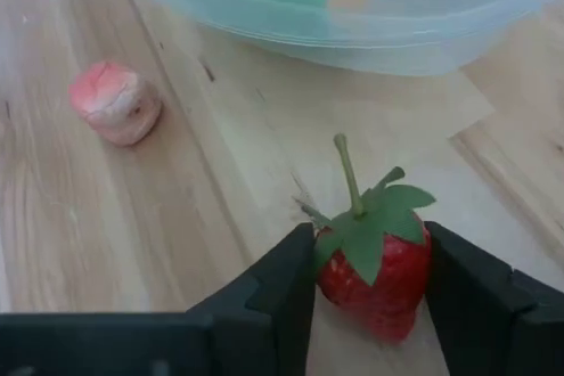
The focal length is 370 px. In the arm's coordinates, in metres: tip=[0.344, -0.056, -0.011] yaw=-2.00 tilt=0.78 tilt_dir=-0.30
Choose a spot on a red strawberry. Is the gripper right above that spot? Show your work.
Red strawberry: at (377, 285)
Spot straight below the gripper: (368, 235)
Offset right in the picture ≈ 0.002 m
Offset up in the picture ≈ -0.017 m
Picture right, in the arm's axes = (cos(yaw), sin(yaw)) = (cos(-2.00), sin(-2.00)) = (-0.416, -0.909)
Picture up, in the arm's axes = (-sin(yaw), cos(yaw)) = (0.909, -0.416)
Move = offset right × picture right + offset up × picture up = 0.002 × (-0.416, -0.909) + (-0.017) × (0.909, -0.416) = (-0.016, 0.005) m
Goal = tip + move = (0.344, -0.056) + (-0.016, 0.005) = (0.328, -0.051) m
Length of the move = √((-0.016)² + 0.005²) = 0.017 m
Lined up (within 0.02 m)? 0.017 < 0.02, so yes
